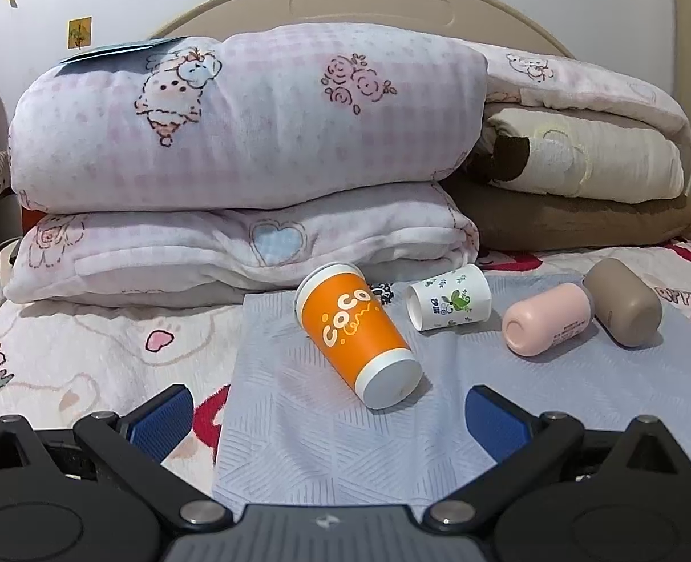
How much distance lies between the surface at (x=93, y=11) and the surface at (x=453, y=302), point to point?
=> 1.151 metres
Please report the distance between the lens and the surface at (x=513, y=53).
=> 0.634 metres
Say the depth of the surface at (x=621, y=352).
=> 0.424 metres
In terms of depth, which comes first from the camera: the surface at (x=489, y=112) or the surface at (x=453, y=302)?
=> The surface at (x=453, y=302)
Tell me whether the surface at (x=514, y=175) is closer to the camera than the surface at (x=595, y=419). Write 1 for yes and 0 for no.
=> 0
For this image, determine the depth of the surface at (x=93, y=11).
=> 0.823 metres
